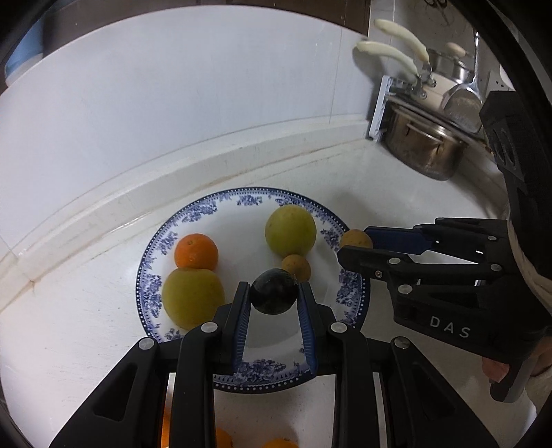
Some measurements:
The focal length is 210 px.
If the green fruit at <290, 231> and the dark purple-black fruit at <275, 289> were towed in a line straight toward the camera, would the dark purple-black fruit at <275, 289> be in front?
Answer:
yes
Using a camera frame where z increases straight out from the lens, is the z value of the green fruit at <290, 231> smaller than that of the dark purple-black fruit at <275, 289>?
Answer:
no
